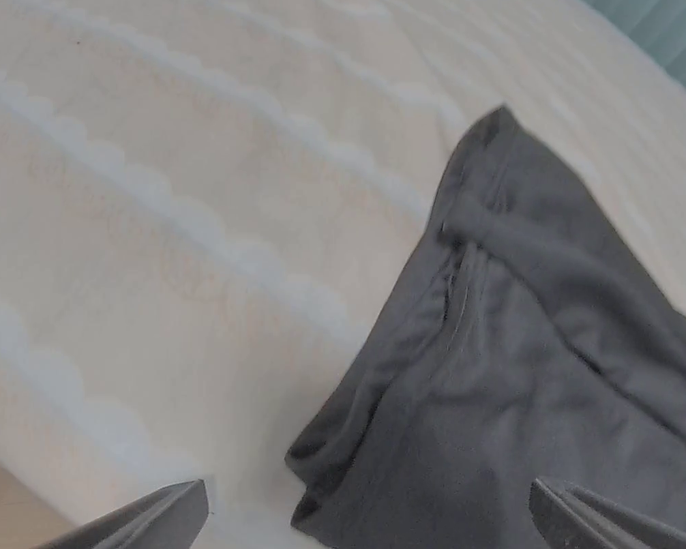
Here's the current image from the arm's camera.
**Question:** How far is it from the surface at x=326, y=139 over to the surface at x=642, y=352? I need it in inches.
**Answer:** approximately 8.4 inches

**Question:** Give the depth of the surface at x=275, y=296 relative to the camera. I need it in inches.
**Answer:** approximately 5.2 inches

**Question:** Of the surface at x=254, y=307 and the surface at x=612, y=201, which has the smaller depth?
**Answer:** the surface at x=254, y=307

